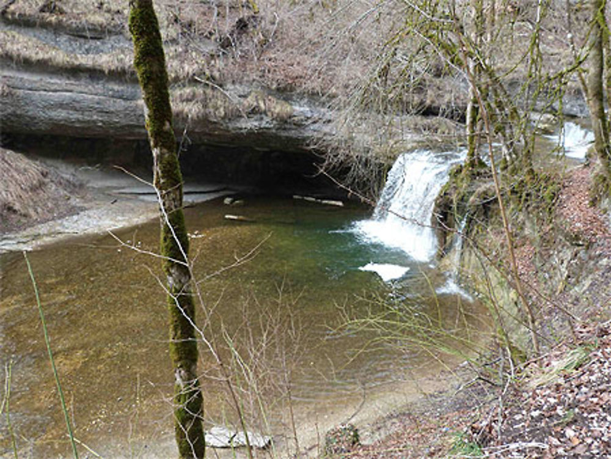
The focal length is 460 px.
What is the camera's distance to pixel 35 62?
1147cm

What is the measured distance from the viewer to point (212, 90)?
1213 centimetres

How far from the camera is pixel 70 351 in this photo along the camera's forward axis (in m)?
5.91

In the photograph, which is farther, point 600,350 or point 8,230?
point 8,230

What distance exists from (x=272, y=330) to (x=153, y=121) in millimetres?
3909

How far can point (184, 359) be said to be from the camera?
9.63ft

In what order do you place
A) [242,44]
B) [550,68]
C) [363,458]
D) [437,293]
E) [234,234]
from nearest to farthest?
[363,458] → [437,293] → [550,68] → [234,234] → [242,44]

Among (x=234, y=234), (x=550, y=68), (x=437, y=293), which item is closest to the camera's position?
(x=437, y=293)

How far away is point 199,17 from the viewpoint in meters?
12.6

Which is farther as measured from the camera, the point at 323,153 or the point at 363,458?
the point at 323,153

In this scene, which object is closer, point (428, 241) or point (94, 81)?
point (428, 241)

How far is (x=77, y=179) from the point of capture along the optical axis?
517 inches

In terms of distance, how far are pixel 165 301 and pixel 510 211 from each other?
5064mm

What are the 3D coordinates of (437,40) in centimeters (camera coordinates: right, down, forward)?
(114, -162, 394)

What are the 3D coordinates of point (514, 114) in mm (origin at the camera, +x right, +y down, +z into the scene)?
(2346, -1292, 5152)

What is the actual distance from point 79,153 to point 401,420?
1294 cm

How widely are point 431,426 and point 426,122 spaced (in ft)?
24.3

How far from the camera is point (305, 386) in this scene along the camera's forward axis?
5.20 metres

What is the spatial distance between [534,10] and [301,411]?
619 centimetres

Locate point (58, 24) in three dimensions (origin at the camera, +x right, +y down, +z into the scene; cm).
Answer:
(-640, -531, 1186)

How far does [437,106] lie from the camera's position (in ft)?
37.4

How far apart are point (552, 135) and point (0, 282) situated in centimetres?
1250

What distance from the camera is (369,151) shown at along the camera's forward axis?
7.33 metres
